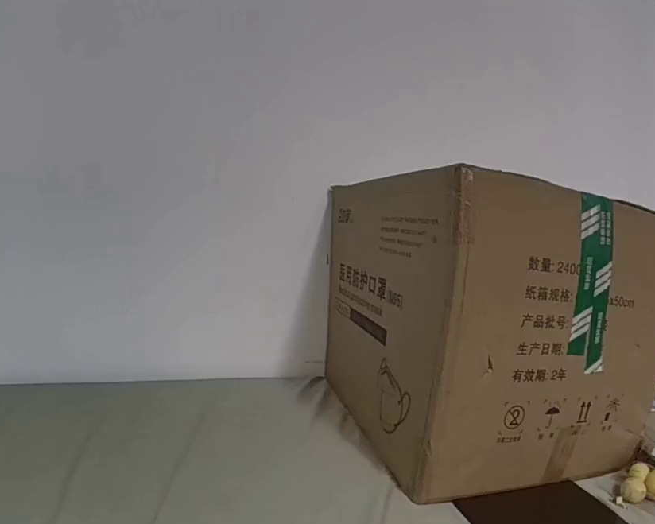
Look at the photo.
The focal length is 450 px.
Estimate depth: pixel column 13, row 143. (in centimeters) I'd say 92.9 cm.
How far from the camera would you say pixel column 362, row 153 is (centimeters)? The depth is 118.5 cm.
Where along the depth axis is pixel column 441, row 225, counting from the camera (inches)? Maybe 24.6 in.
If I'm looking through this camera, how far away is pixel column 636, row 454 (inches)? It's about 29.6 in away.
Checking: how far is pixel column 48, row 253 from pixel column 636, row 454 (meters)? 1.419 m
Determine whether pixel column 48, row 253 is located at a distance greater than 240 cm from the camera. No
